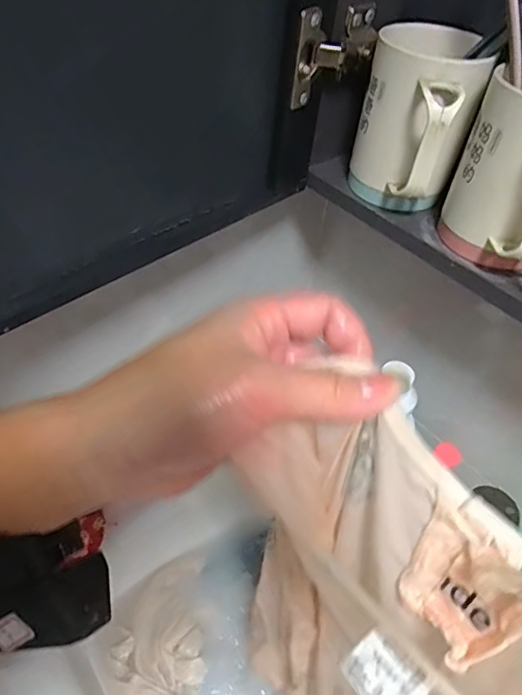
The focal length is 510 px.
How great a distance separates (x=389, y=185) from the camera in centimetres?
37.4

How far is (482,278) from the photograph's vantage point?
0.35m

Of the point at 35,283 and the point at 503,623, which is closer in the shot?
the point at 503,623

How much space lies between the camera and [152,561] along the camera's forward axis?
0.56 m

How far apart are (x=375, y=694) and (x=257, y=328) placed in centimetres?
12.1

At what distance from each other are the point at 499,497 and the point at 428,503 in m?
0.28

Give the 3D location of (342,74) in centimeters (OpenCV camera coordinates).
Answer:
(6.0, -20.5, 39.0)

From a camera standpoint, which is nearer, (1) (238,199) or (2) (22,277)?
(2) (22,277)

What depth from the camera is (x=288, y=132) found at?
0.38m

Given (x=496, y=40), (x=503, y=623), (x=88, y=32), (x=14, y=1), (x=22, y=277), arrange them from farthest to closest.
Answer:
(x=496, y=40) > (x=22, y=277) > (x=88, y=32) > (x=503, y=623) > (x=14, y=1)

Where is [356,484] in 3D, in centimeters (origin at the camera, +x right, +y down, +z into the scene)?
(4.4, 6.4, 24.0)

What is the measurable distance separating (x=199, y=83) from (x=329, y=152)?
13.5cm

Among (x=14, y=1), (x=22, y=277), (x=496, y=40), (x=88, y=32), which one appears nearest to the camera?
(x=14, y=1)

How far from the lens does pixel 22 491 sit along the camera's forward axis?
18.1 cm

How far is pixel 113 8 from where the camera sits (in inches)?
9.26

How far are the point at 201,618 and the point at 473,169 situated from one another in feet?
1.62

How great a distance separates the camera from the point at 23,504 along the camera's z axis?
18.5 cm

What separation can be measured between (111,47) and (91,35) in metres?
0.02

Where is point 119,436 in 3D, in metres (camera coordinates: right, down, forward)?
(-0.047, 0.029, 0.167)

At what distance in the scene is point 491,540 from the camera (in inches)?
8.28

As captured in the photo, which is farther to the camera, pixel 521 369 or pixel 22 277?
pixel 521 369

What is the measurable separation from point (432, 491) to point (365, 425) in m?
0.04

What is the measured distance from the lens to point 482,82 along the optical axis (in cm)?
32.7
